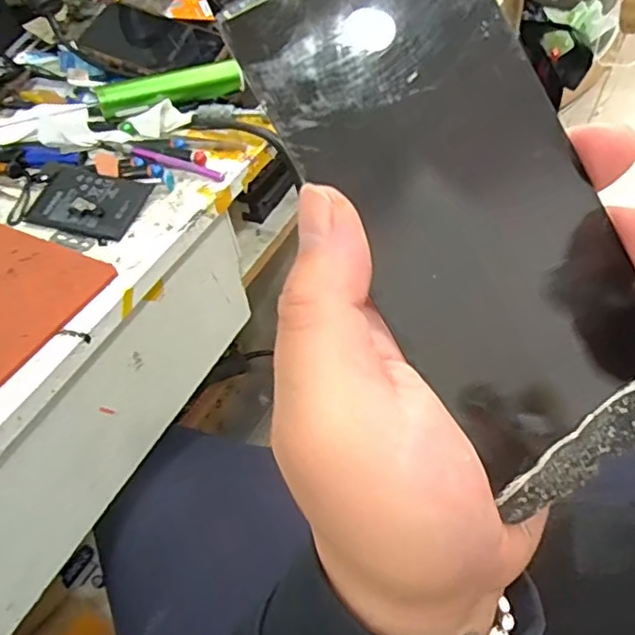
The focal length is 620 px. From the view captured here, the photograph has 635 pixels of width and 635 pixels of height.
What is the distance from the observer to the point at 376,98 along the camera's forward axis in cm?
16.5

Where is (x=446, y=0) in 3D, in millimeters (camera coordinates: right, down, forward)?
(35, -87, 169)

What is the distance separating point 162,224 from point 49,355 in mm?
150

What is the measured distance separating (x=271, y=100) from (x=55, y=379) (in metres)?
0.328

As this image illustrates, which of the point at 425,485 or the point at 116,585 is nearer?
the point at 425,485

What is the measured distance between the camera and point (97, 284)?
0.478 metres

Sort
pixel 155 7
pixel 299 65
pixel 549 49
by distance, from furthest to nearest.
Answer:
pixel 549 49, pixel 155 7, pixel 299 65

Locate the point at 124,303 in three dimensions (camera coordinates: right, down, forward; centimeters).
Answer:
(-14.7, -1.0, 47.0)

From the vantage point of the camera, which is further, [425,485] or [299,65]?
[299,65]

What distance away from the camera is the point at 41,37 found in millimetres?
784

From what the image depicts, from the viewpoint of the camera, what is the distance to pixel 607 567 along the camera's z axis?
355 mm

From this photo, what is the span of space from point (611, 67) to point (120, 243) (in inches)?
79.95

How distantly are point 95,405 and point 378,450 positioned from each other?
0.412 metres

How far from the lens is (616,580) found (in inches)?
13.72

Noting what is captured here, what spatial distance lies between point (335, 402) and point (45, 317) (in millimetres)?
373

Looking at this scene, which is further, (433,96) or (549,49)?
(549,49)

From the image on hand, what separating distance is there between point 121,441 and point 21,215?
21.6cm

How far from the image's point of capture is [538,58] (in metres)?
1.822

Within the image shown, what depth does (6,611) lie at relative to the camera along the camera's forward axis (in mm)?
463

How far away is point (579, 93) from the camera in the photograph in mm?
1877

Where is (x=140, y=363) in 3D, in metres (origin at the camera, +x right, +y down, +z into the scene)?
(-0.152, 0.040, 0.531)

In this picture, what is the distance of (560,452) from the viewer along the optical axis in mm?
174

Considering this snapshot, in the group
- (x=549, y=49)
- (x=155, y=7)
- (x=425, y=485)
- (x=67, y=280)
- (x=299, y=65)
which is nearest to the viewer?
(x=425, y=485)
